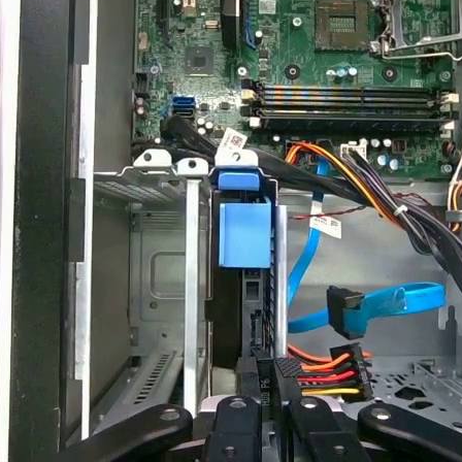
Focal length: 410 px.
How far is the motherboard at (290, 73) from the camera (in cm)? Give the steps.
Physical size ≈ 24.0 cm
Edges: (135, 73), (453, 73)
Size in the image = 453 - 135 = 318 px
Distance = focal length * physical size / size in the image = 410 * 24.0 / 318 = 30.9 cm
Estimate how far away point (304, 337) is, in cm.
32.3
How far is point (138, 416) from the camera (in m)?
0.105
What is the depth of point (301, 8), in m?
0.314
